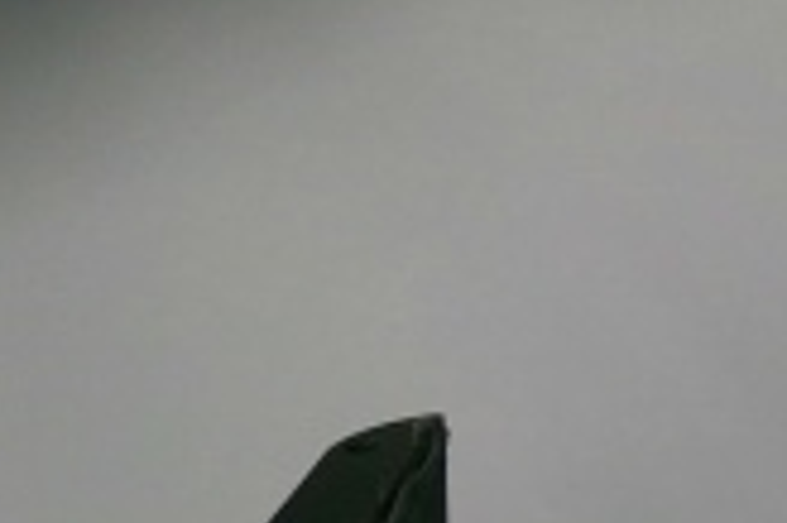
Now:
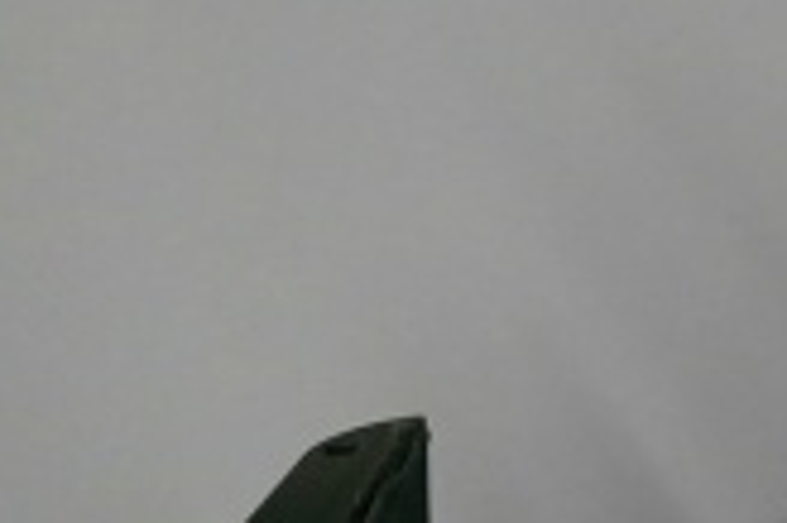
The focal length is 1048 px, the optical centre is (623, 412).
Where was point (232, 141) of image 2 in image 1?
[497, 386]
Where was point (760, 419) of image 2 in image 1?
out of view
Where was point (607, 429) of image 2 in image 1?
out of view
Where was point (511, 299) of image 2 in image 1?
out of view
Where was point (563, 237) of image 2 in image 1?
out of view
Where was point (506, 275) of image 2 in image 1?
[774, 508]
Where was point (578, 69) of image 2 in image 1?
out of view
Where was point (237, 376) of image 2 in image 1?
out of view
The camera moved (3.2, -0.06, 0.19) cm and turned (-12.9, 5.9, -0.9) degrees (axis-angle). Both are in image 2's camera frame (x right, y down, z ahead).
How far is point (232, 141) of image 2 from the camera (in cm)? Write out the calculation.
Match in image 1: (497, 386)
Lens distortion: small
With the camera's turn undone = (497, 386) rotated by (12.9, -5.9, 0.9) degrees = (382, 139)
Disparity in x = 382 − 232 = 150 px
Pixels from centre = 382 − 623 = -241 px
Depth = (focal length × move right − pixels from centre × move ahead) ÷ disparity = (1048 × 3.2 − (-241) × 0.19) ÷ 150 = (3353.6 − (-45.79)) ÷ 150 = 3399.39 ÷ 150 = 22.7 cm
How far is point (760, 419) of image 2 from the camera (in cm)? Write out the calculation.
Match in image 1: out of view, so can't triangulate
Depth ≈ 19.4 cm
